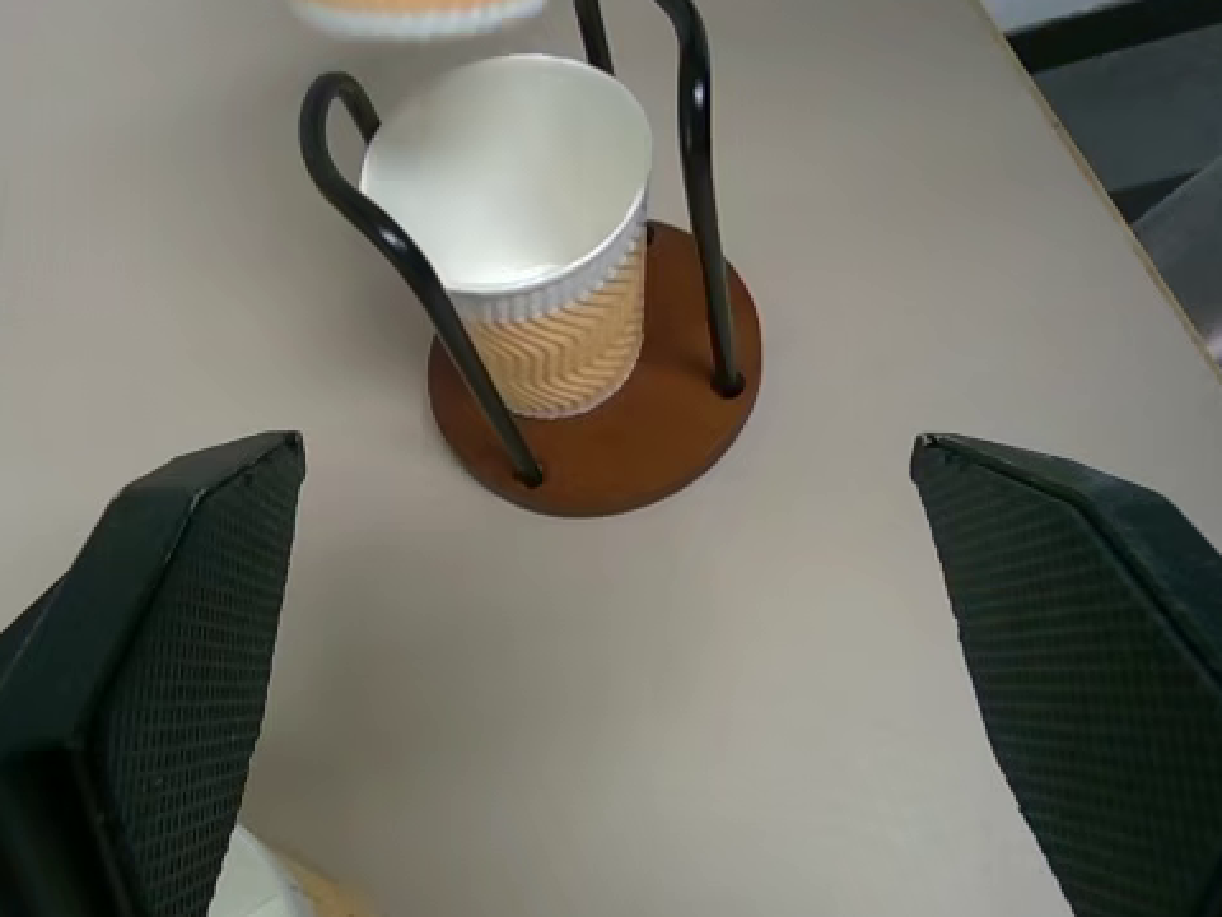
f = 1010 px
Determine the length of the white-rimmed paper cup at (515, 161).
3.6 in
